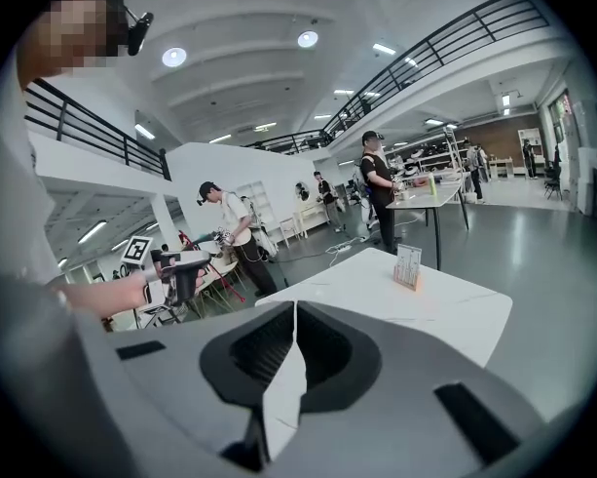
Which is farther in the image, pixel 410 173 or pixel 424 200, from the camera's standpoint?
pixel 410 173

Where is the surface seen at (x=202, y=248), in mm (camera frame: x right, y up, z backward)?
(-1813, -189, -2487)

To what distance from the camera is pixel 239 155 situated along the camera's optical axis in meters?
3.447

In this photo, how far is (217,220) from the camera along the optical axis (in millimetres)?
3431

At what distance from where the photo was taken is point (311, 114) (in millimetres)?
5971

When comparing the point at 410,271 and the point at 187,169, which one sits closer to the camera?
the point at 410,271

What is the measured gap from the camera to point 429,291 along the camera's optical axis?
377mm

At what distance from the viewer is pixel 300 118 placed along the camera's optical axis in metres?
6.455

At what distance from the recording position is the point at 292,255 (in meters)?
3.196

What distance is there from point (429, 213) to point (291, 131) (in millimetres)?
8121

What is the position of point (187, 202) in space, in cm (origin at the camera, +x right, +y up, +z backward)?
(-286.4, 91.5, -319.9)

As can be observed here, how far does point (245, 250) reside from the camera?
1.709 meters

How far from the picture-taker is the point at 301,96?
511.9 cm

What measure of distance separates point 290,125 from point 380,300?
955.5 centimetres

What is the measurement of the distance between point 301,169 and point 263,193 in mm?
1365

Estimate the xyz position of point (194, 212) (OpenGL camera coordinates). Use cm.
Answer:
(-266.5, 66.2, -326.7)

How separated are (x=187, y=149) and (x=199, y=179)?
0.961 meters

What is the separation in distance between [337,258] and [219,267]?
83.08 inches

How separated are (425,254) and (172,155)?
5.777 metres

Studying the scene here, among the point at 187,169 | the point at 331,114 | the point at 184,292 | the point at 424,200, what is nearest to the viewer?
the point at 184,292

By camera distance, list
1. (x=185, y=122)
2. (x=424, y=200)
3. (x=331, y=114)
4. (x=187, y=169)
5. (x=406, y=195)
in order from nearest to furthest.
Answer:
(x=424, y=200)
(x=406, y=195)
(x=187, y=169)
(x=185, y=122)
(x=331, y=114)

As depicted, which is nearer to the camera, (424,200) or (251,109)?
(424,200)

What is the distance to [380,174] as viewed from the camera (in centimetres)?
159.0
